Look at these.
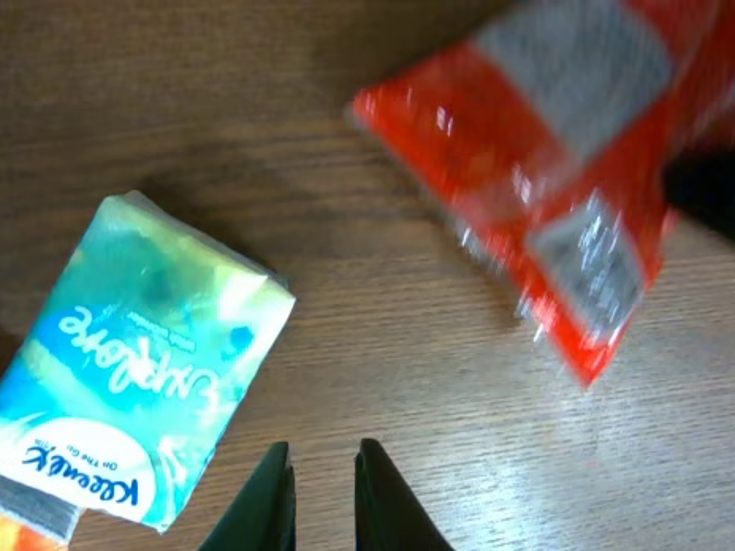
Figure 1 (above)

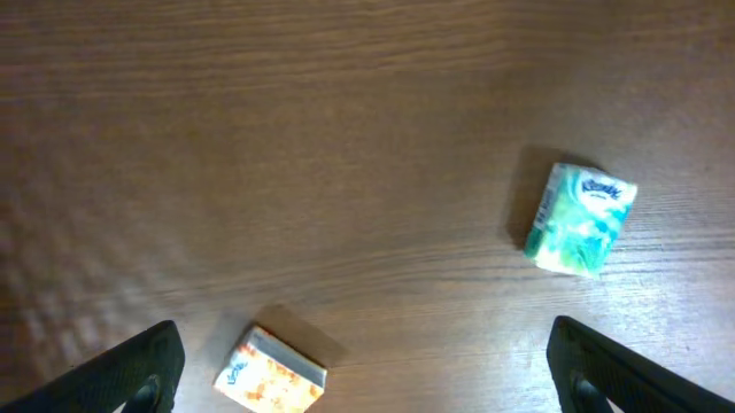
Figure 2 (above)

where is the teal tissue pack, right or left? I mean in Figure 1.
left
